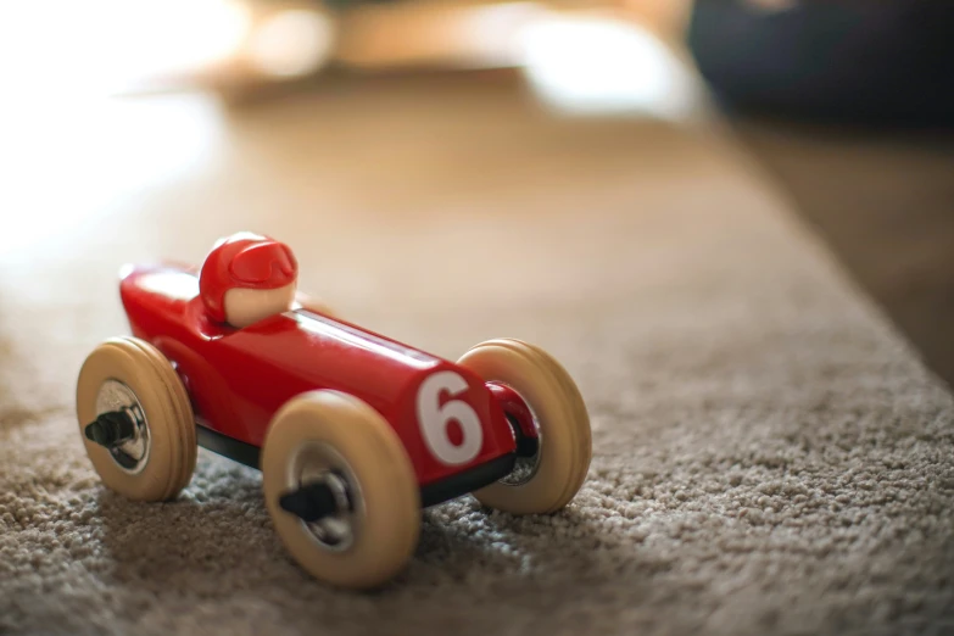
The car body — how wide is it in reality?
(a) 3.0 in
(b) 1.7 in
(b)
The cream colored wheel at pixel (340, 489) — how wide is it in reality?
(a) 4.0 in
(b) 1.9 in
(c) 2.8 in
(b)
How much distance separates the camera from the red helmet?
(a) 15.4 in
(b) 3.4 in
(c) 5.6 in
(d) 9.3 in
(a)
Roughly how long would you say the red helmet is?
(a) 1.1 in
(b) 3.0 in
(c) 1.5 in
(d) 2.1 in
(a)
